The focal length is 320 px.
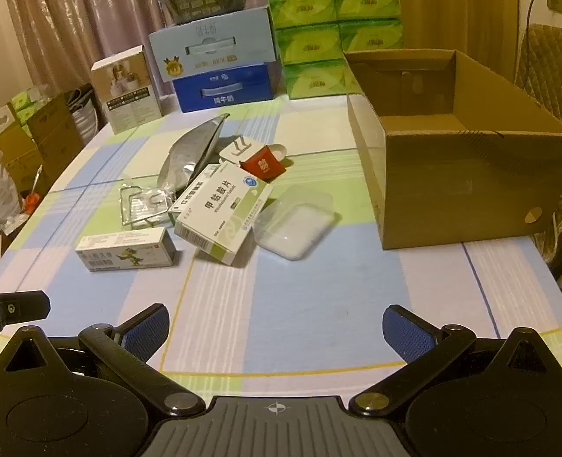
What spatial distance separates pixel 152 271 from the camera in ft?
1.140

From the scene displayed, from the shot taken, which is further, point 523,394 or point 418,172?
point 418,172

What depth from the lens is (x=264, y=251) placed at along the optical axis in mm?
348

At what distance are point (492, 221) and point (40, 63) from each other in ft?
7.527

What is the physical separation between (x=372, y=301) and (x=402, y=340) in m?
0.174

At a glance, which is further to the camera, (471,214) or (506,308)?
(471,214)

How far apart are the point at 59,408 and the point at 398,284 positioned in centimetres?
28.6

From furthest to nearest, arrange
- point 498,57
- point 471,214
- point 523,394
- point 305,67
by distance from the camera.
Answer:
point 498,57
point 305,67
point 471,214
point 523,394

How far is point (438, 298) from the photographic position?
0.266 metres

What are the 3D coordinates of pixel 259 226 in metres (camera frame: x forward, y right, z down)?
(0.373, -0.025, -0.002)

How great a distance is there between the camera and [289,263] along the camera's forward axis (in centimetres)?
32.9

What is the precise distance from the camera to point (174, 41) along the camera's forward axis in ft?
1.962

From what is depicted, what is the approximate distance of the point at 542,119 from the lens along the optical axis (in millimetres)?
259

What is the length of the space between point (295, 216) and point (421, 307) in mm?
181

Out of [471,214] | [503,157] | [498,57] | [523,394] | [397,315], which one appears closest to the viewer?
[523,394]

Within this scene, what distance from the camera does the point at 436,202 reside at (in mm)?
274

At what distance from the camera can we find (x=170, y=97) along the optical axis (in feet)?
2.772

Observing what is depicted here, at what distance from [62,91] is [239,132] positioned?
5.751 feet

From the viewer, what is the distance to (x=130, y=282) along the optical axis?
0.338 meters

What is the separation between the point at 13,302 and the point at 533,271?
0.433m

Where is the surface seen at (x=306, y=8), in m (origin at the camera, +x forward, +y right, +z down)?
(0.533, 0.052, -0.430)

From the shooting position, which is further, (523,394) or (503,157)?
(503,157)

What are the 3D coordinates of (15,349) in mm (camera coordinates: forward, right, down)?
(60, -70, 32)
